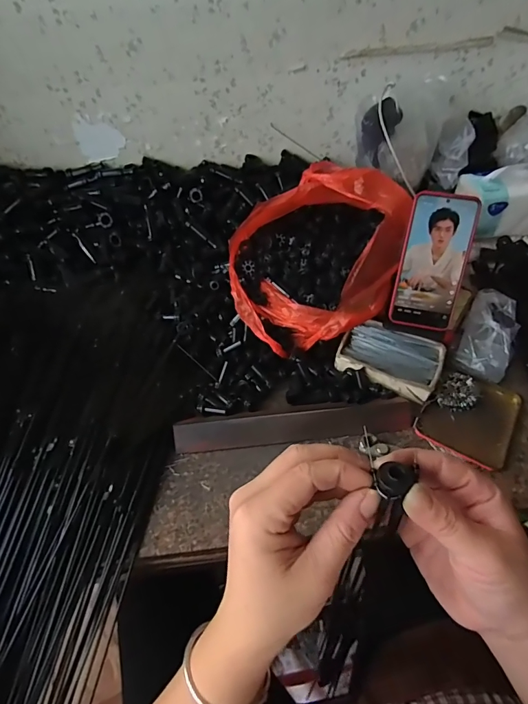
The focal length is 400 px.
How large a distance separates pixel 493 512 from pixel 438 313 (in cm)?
33.1

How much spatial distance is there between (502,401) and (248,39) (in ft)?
2.134

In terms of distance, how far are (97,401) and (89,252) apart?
0.307 m

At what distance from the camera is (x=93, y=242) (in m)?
0.685

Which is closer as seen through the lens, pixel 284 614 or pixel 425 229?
pixel 284 614

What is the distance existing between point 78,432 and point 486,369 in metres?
0.506

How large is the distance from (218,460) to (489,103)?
806mm

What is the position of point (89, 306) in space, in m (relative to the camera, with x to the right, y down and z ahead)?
(-0.255, -0.066, 0.586)

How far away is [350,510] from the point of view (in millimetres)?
218

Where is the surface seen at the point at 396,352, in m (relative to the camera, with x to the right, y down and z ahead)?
(0.180, 0.000, 0.545)

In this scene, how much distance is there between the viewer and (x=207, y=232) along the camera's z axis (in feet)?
2.313

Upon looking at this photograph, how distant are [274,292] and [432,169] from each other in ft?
1.356

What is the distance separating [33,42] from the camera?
597 millimetres

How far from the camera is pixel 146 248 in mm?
676

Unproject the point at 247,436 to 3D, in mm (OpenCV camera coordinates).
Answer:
(-19, 101, 480)

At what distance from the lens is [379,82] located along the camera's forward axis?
2.327 feet

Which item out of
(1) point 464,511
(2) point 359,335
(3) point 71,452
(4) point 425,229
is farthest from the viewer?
(2) point 359,335

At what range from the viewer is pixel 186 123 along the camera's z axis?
0.710 meters

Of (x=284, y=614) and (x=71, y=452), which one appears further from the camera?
(x=71, y=452)

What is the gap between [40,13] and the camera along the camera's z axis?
575 millimetres

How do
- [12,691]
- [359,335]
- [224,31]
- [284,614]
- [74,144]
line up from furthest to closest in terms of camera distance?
[74,144], [224,31], [359,335], [12,691], [284,614]

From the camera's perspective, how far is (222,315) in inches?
22.48
